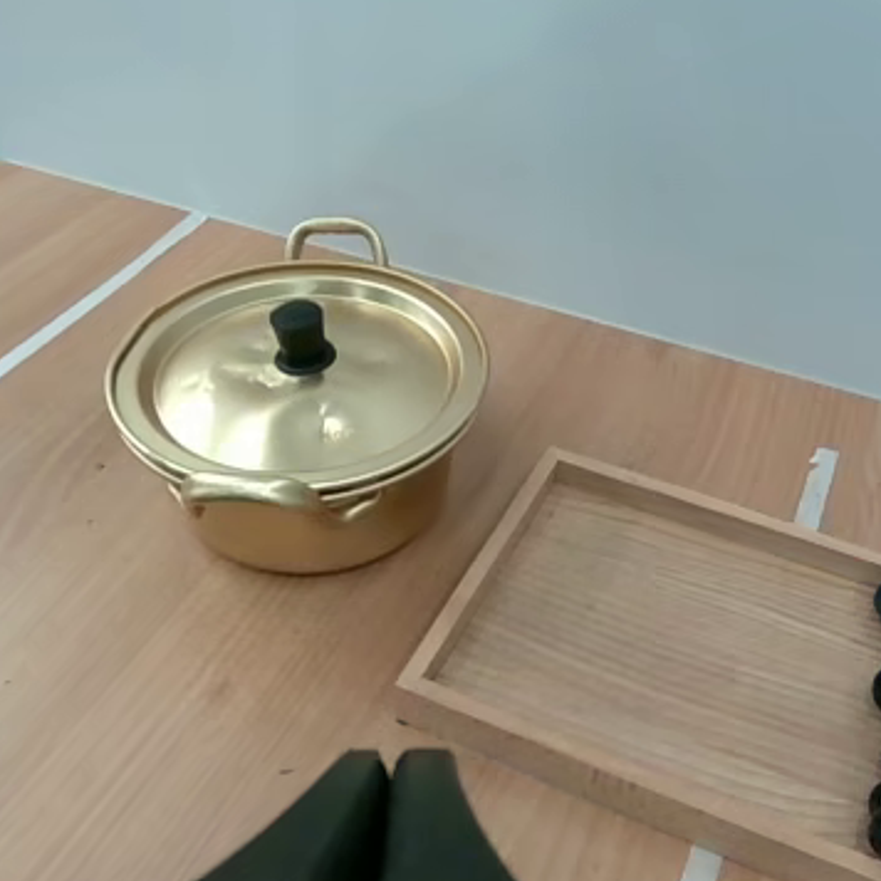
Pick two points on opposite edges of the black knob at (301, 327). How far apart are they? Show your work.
Real size ≈ 3.3 cm
Edge pixels: (298, 299), (308, 375)
Apparent size = √((308 - 298)² + (375 - 299)²) = 77 px
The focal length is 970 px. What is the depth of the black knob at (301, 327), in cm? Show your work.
Depth = focal length · real size / apparent size = 970 · 3.3 / 77 = 41.6 cm
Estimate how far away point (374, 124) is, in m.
0.57
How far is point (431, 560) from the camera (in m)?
0.46
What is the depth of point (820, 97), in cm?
46.0
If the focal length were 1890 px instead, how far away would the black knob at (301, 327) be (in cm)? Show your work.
Depth = focal length · real size / apparent size = 1890 · 3.3 / 77 = 81.0 cm
